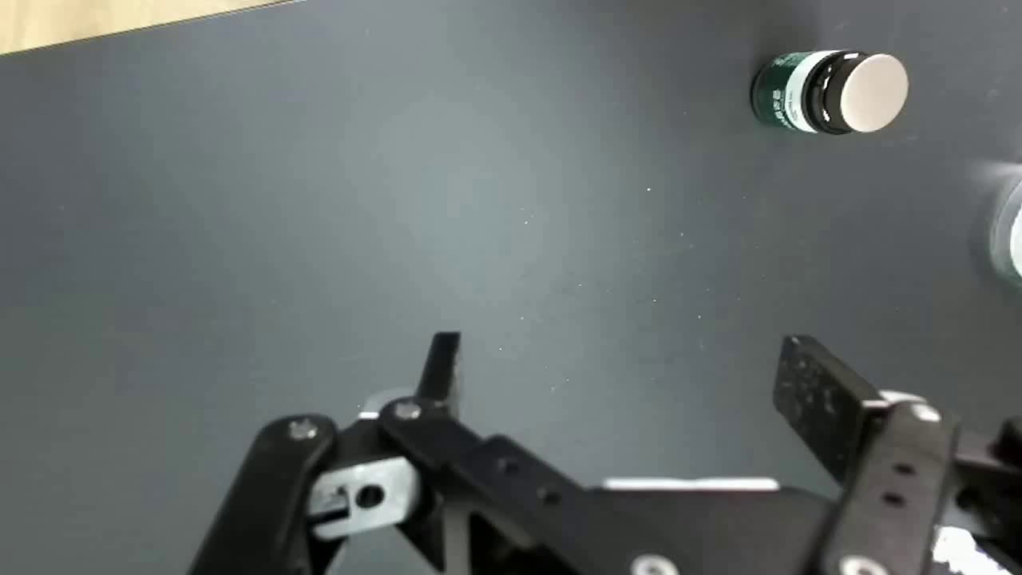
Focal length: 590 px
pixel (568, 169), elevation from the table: 0.0 centimeters
